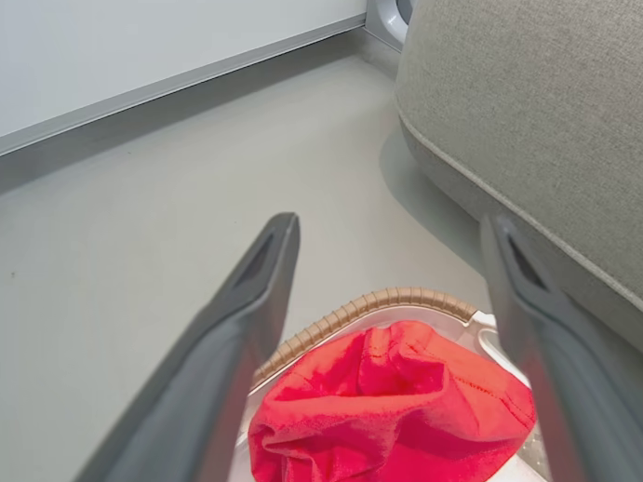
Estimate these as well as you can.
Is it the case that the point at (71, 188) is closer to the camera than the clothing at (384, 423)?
No.
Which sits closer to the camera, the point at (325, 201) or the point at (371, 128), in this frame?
point at (325, 201)
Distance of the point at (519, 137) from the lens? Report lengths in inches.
13.3
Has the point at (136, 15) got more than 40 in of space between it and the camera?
No.
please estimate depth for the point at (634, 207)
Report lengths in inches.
11.5
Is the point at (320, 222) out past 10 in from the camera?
Yes.
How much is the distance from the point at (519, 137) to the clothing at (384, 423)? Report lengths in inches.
9.5
